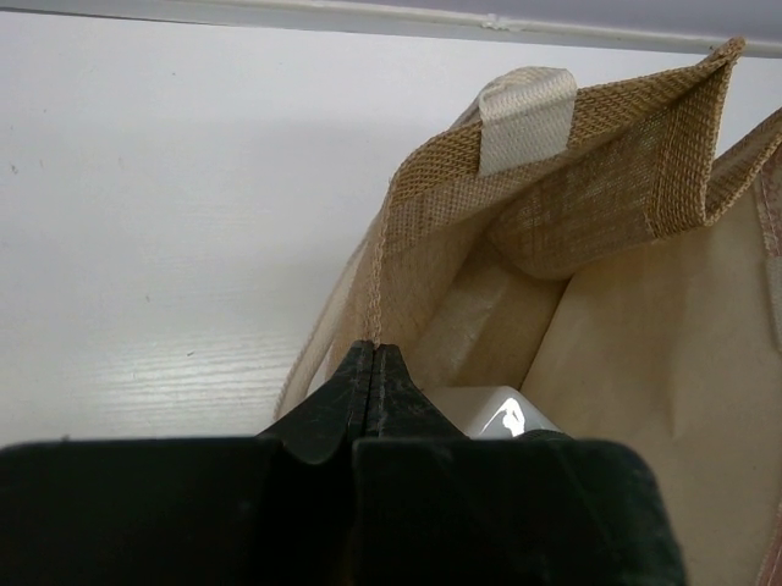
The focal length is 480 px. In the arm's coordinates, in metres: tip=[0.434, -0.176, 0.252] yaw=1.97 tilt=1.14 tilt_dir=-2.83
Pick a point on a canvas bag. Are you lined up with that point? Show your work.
Canvas bag: pixel (519, 261)
Going straight down, the gripper lands at: (333, 392)
Error right in the image ≈ 0.132 m
Error up in the image ≈ 0.093 m
Image right, in the arm's axes = (cos(yaw), sin(yaw)) = (cos(1.97), sin(1.97)) = (-0.389, 0.921)
Image up, in the arm's axes = (-sin(yaw), cos(yaw)) = (-0.921, -0.389)
Move = error right * image right + error up * image up = 0.132 * (-0.389, 0.921) + 0.093 * (-0.921, -0.389) = (-0.137, 0.085) m
New position = tip + move = (0.434, -0.176) + (-0.137, 0.085) = (0.297, -0.091) m
Length of the move = sqrt((-0.137)^2 + 0.085^2) = 0.161 m
Lined up (within 0.02 m)? 0.161 >= 0.02, so no
